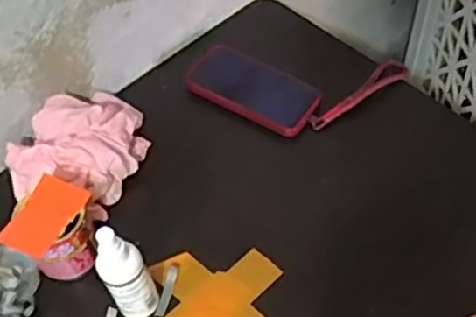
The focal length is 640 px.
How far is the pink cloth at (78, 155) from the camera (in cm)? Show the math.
Edge pixels: (6, 146), (151, 146)
True size ≈ 15.8 cm
Apparent size = 151 - 6 = 145 px
Distance = focal length * true size / apparent size = 640 * 15.8 / 145 = 69.7 cm
